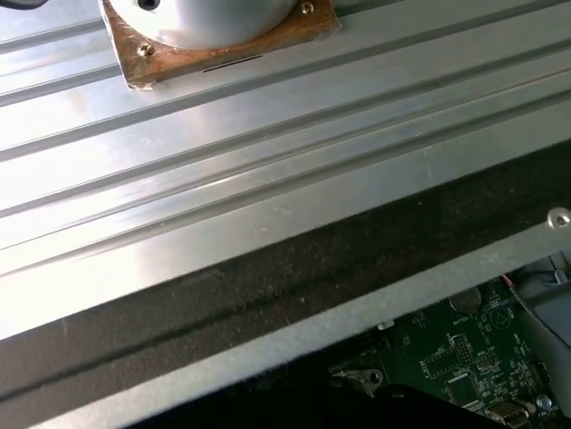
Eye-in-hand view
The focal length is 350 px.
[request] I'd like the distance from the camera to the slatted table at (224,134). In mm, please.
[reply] 244 mm
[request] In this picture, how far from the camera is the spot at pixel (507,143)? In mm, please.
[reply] 258 mm
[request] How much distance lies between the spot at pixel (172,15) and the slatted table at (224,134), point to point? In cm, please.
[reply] 8 cm
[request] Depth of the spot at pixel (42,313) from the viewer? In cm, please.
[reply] 22 cm
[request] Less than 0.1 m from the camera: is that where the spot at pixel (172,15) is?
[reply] no
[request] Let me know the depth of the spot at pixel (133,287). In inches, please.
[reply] 9 in
